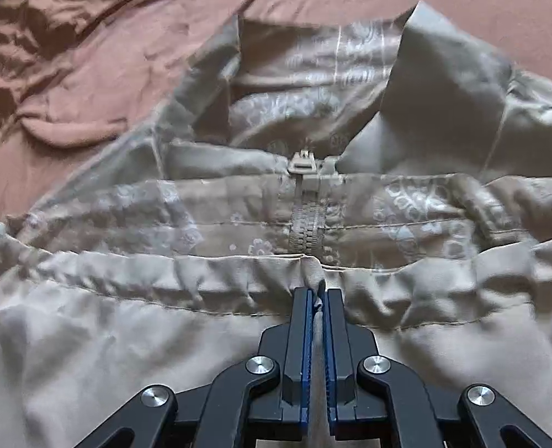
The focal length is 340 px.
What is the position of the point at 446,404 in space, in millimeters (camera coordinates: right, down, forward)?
(40, 45, 68)

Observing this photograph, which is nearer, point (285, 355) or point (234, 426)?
point (234, 426)

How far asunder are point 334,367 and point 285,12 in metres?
0.41

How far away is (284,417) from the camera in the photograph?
7.2 centimetres

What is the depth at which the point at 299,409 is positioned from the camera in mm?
74

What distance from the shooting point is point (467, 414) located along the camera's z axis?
0.06 m

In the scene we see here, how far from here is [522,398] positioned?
0.10m

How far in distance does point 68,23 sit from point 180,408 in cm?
69.1

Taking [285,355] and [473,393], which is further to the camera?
[285,355]

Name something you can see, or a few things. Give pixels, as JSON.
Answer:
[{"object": "beige zip-up jacket", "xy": [486, 336]}]

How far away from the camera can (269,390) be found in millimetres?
80

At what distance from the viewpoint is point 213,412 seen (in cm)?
6.7

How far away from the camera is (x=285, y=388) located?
8.0 centimetres

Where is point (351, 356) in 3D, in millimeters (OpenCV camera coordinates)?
(20, 36, 88)

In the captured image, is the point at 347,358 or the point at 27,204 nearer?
the point at 347,358

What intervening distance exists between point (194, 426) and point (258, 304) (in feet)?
0.26

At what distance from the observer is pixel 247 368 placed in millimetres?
83
